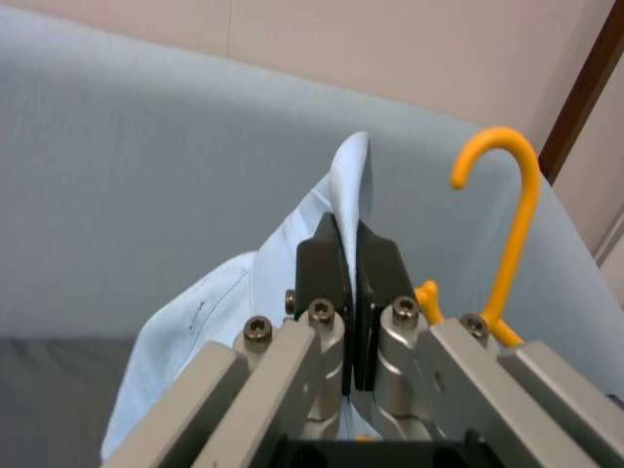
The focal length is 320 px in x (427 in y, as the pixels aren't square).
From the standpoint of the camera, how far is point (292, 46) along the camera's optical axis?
576 mm

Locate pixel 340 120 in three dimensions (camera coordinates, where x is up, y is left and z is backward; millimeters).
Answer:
(146, -52, -542)

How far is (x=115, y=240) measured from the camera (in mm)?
504

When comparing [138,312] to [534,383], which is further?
[138,312]

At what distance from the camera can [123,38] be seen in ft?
1.518

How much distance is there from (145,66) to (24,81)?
146 mm

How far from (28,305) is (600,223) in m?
1.418

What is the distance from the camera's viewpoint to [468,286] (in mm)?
716

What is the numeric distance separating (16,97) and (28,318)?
0.264 m

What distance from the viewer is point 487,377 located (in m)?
0.064

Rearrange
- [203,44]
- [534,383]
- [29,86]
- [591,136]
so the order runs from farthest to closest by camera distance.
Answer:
[591,136]
[203,44]
[29,86]
[534,383]

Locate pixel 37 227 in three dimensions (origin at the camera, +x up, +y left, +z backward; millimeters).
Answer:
(8, 408, -469)

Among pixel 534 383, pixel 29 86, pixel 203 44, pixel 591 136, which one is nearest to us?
pixel 534 383

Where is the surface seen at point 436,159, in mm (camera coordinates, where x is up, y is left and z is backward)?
(108, -242, -606)

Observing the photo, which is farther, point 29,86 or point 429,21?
point 429,21

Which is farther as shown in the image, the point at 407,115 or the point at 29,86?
the point at 407,115

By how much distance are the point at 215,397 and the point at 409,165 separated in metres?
0.581

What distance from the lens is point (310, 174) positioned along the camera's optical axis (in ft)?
1.811

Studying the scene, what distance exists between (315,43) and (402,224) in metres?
0.309

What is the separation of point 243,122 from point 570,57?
72.2cm

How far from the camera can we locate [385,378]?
91mm

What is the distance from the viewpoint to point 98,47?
43.7 cm

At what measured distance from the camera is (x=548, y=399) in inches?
2.59
